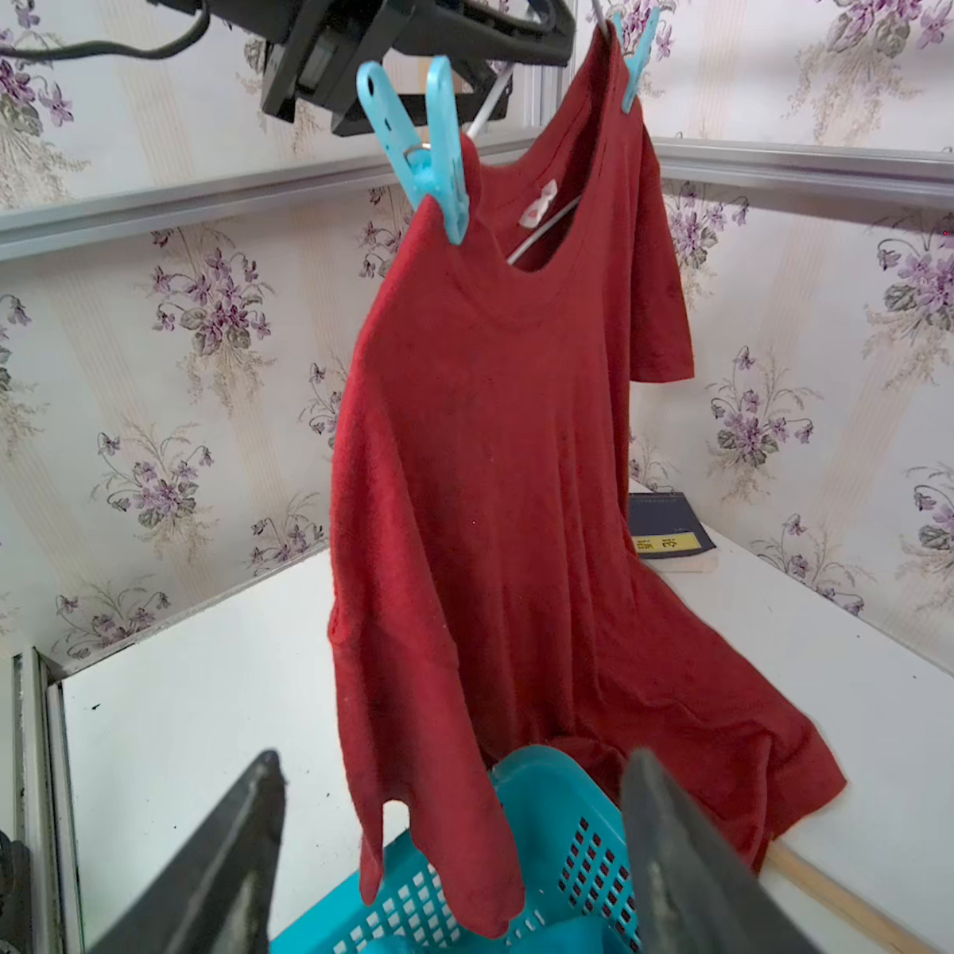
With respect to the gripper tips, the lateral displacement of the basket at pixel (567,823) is 3 inches to the right.
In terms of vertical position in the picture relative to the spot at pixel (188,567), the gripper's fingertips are further down.
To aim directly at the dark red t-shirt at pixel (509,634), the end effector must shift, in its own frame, down.
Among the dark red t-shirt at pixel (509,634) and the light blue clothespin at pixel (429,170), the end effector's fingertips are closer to the light blue clothespin.
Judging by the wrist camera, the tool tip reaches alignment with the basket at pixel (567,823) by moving down.
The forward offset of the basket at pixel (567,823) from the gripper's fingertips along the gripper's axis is 6 inches.
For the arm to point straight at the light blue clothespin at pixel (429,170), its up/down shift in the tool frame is 4 inches up.
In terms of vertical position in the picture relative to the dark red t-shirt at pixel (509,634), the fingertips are further down.
